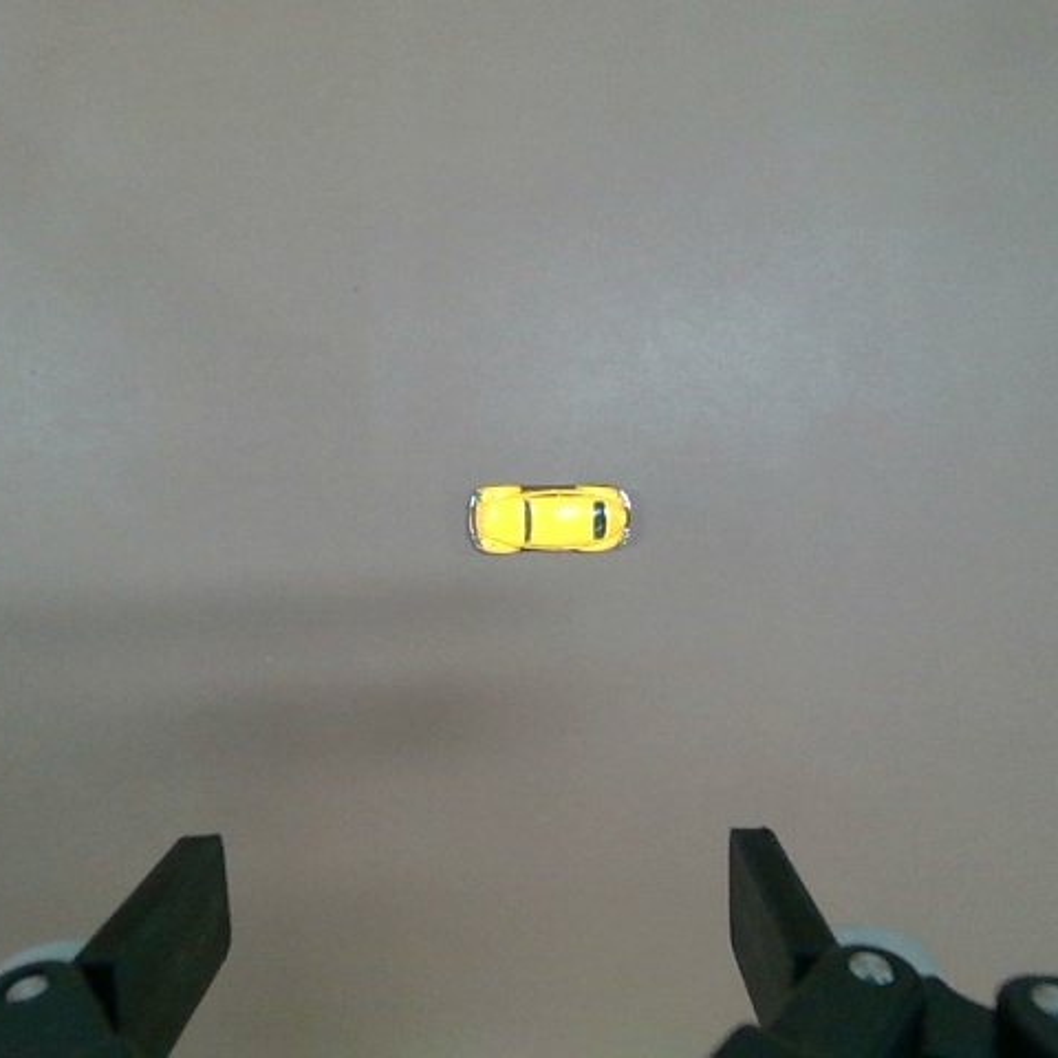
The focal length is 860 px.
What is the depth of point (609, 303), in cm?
60.1
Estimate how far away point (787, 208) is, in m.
0.591
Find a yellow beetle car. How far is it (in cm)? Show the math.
Pixel: (512, 516)
Opposite edges: (470, 520), (629, 520)
Size in pixels = 629 - 470 = 159 px
Actual size ≈ 11.0 cm
Distance = focal length · actual size / size in pixels = 860 · 11.0 / 159 = 59.5 cm
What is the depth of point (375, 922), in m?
0.648
